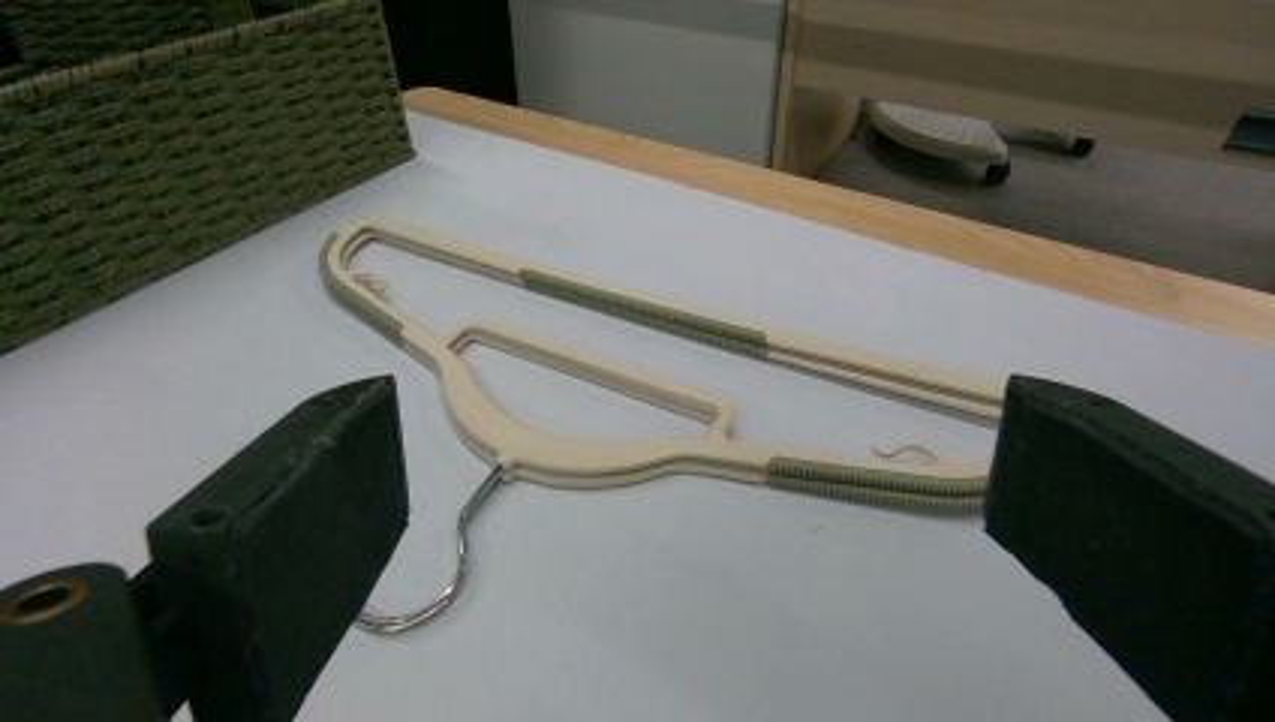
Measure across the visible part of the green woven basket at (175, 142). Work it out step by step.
Real size ~ 12.1 cm
Opposite edges: (156, 45), (209, 255)
Size in pixels = sqrt((209 - 156)**2 + (255 - 45)**2) = 217 px
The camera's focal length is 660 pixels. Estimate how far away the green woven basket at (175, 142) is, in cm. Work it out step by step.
Depth = focal length * real size / size in pixels = 660 * 12.1 / 217 = 36.8 cm
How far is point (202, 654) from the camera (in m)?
0.060
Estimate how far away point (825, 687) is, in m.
0.211
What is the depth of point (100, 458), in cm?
29.4
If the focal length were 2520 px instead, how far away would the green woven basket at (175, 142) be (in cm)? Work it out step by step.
Depth = focal length * real size / size in pixels = 2520 * 12.1 / 217 = 140.5 cm
